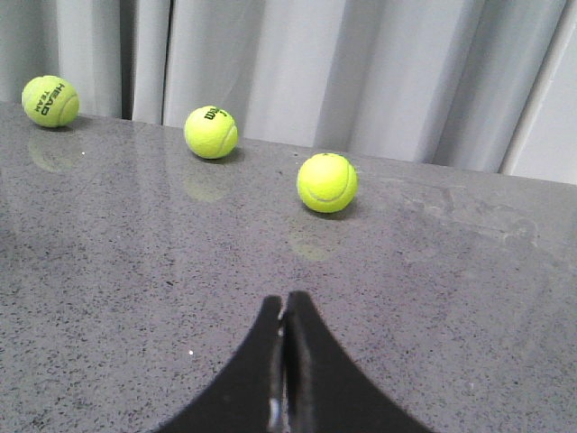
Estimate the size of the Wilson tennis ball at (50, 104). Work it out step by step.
Real size: about 6.4 cm
Edge pixels: (50, 76), (50, 126)
Size in the image = 126 - 76 = 50 px
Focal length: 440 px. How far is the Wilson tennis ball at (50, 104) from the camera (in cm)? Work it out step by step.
Distance = focal length * real size / size in the image = 440 * 6.4 / 50 = 56.3 cm
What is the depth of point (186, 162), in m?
0.564
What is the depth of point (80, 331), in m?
0.301
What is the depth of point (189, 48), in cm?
61.7
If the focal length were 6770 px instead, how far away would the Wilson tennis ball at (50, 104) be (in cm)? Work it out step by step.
Distance = focal length * real size / size in the image = 6770 * 6.4 / 50 = 866.6 cm
